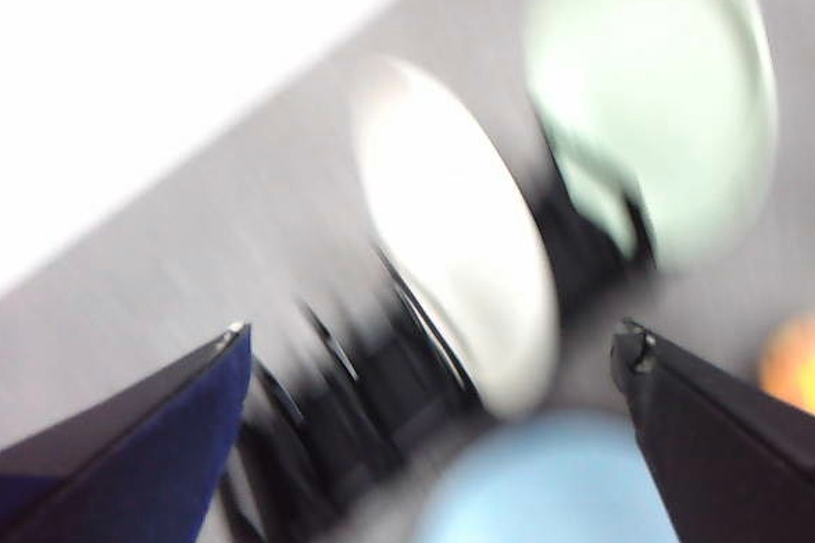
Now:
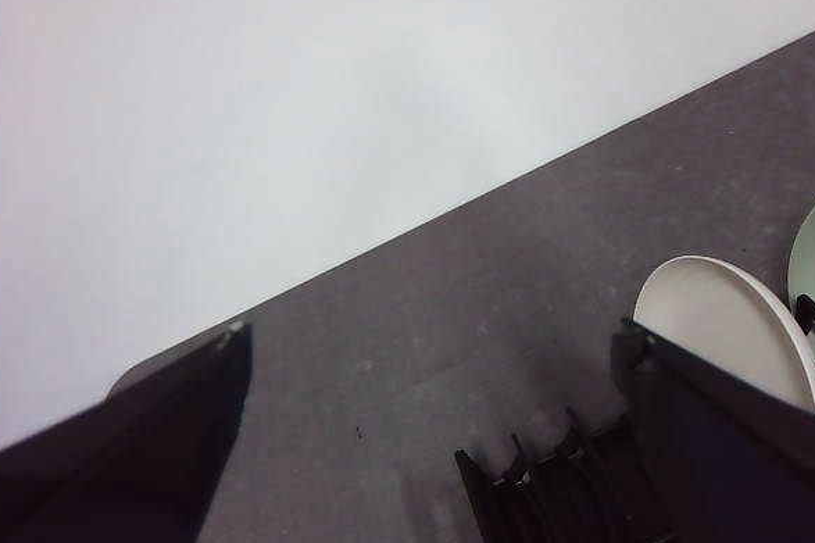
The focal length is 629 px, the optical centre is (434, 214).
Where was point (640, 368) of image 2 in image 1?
on the gripper
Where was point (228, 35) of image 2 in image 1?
out of view
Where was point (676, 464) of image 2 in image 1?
on the gripper
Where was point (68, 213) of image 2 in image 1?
out of view
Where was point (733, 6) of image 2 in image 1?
out of view
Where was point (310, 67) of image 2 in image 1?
out of view
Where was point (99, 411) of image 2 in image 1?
on the gripper
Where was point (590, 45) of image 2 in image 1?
out of view
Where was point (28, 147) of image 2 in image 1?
out of view
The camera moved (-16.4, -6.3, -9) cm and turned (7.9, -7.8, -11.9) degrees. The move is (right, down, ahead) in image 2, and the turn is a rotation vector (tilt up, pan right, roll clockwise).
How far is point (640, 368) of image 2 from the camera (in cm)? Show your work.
In image 1: it moves with the camera, so can't triangulate
Depth ≈ 11.8 cm
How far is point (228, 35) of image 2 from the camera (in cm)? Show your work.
In image 1: out of view, so can't triangulate
Depth ≈ 75.1 cm
